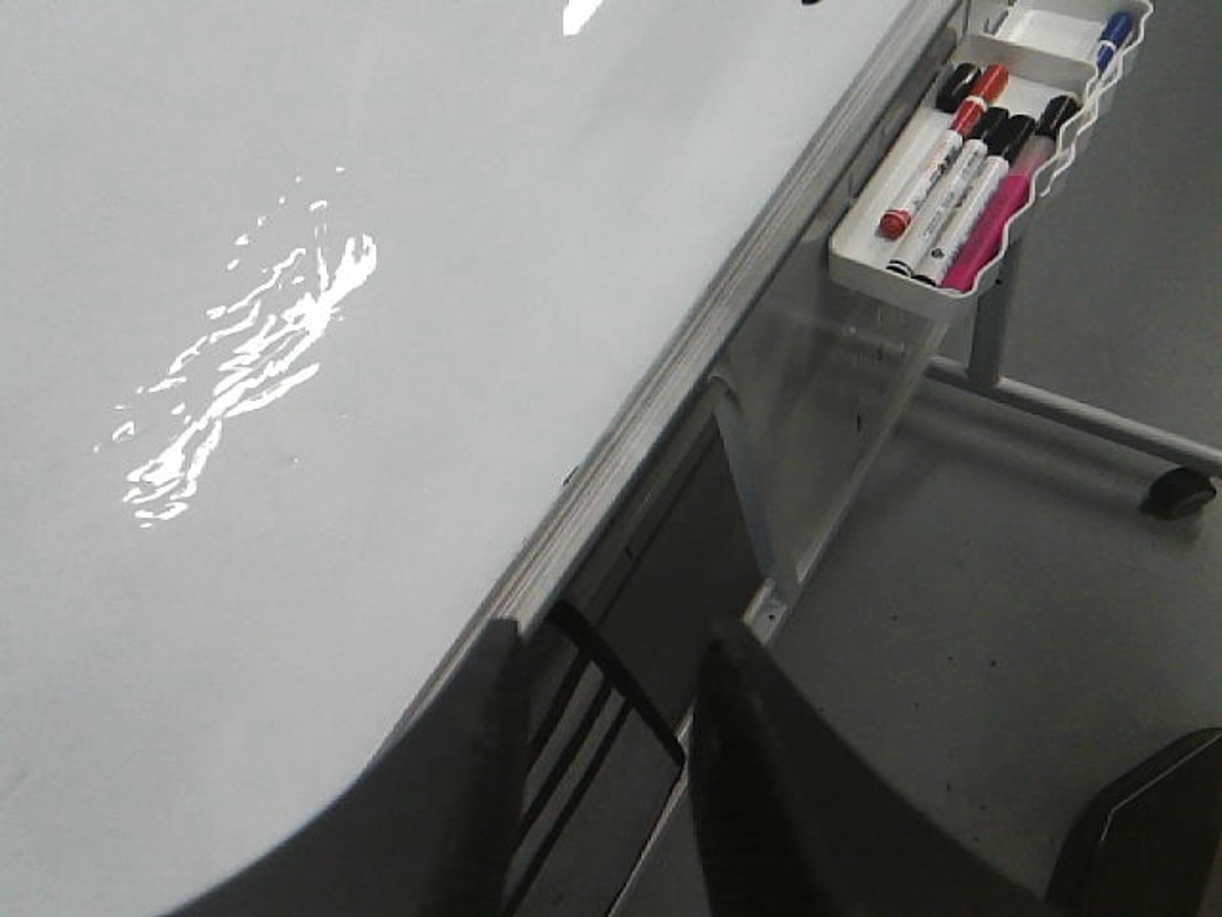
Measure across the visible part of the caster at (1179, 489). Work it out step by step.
Actual span ≈ 5.7 cm
Edge pixels: (1179, 469), (1179, 518)
Span in the image = 518 - 469 = 49 px
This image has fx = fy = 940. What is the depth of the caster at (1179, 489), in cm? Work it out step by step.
Depth = focal length × actual span / span in the image = 940 × 5.7 / 49 = 109.3 cm
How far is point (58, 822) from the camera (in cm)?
24.6
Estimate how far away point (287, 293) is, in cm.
27.9
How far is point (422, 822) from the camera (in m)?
0.071
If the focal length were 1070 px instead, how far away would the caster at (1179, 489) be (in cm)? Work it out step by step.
Depth = focal length × actual span / span in the image = 1070 × 5.7 / 49 = 124.5 cm
